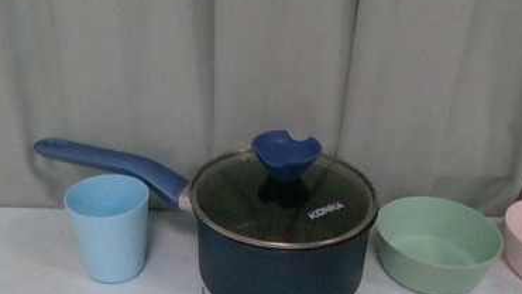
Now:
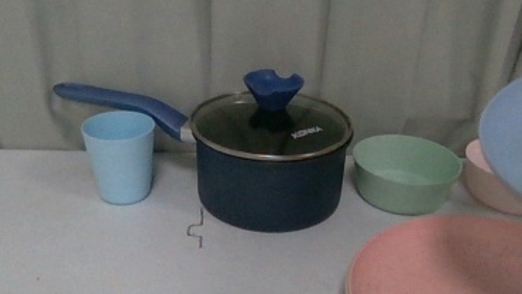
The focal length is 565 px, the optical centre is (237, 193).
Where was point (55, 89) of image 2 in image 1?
[37, 147]
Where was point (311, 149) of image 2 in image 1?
[329, 233]
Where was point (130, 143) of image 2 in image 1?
[121, 219]
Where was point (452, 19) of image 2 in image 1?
[492, 68]
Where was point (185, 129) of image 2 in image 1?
[184, 197]
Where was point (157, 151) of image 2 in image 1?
[152, 212]
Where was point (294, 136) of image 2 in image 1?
[311, 216]
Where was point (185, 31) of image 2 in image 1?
[184, 84]
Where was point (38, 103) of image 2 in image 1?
[18, 159]
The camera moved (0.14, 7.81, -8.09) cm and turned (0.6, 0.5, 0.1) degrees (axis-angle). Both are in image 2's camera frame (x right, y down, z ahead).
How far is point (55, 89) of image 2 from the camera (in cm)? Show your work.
In image 1: (37, 147)
Lens distortion: small
Without the rotation = (37, 147) rotated by (-0.6, -0.5, -0.1) degrees = (32, 153)
Parallax in y = 153 - 89 = 64 px
Pixels from centre = 153 - 193 = -40 px
Depth = (focal length * move down - pixels from centre * move ahead) / parallax = (565 * 7.81 - (-40) * (-8.09)) / 64 = (4412.65 - 323.6) / 64 = 4089.05 / 64 = 63.9 cm
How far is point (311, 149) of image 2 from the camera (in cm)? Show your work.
In image 1: (329, 233)
Lens distortion: small
Without the rotation = (329, 233) rotated by (-0.6, -0.5, -0.1) degrees = (324, 239)
Parallax in y = 239 - 149 = 90 px
Pixels from centre = 239 - 193 = 46 px
Depth = (focal length * move down - pixels from centre * move ahead) / parallax = (565 * 7.81 - 46 * (-8.09)) / 90 = (4412.65 - (-372.14)) / 90 = 4784.79 / 90 = 53.2 cm
